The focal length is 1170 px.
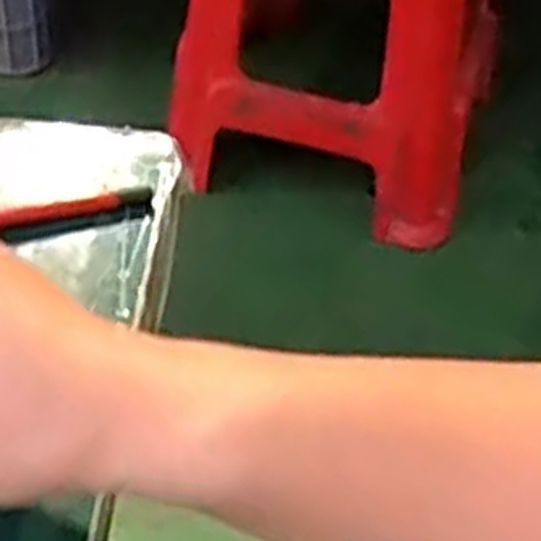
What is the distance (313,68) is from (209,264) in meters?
0.395

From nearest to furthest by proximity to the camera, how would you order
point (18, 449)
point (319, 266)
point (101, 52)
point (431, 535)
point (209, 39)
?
point (18, 449)
point (431, 535)
point (209, 39)
point (319, 266)
point (101, 52)

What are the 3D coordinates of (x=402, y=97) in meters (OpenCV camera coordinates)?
(0.152, -0.199, 1.352)

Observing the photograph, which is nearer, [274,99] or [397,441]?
[397,441]

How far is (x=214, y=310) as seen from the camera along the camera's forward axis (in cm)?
155.0

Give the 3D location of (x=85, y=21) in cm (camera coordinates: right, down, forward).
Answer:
(-30.7, -41.2, 190.9)

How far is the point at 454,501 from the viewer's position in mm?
324

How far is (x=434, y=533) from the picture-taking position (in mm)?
328

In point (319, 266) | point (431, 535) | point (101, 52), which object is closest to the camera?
point (431, 535)

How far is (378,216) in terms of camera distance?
1486mm

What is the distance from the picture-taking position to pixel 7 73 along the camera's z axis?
5.385ft

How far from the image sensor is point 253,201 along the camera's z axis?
4.878ft

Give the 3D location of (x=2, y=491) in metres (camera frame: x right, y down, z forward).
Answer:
(-0.070, 0.058, 0.302)

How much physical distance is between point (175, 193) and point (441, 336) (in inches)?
45.72

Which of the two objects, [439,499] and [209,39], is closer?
[439,499]

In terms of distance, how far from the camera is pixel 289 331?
5.196 feet

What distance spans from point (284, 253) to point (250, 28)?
0.378m

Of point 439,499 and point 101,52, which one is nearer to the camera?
point 439,499

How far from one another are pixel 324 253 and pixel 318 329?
113mm

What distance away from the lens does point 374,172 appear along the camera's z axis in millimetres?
1430

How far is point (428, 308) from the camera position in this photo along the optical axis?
156.7 centimetres

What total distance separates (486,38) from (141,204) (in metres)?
1.158

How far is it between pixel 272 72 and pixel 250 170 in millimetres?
336
